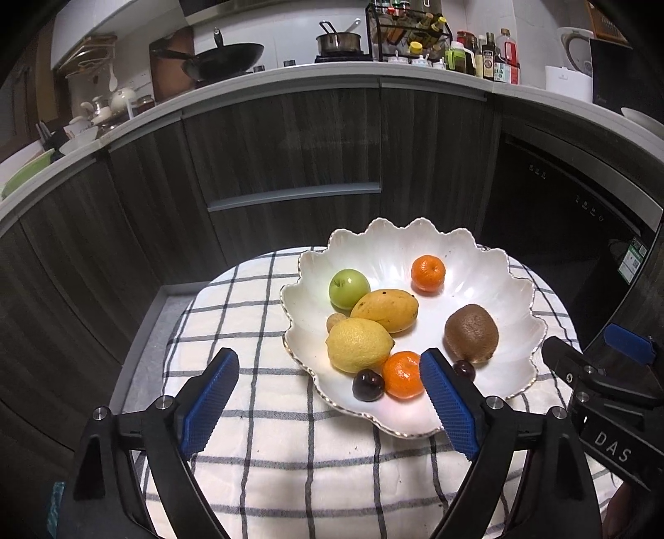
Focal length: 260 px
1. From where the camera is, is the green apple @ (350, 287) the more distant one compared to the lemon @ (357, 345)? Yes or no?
Yes
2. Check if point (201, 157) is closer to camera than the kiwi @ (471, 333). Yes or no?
No
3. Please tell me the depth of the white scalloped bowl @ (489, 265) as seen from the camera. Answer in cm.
28.8 cm
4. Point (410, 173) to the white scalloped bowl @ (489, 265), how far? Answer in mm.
556 mm
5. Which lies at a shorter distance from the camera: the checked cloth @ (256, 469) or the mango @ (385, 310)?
The checked cloth
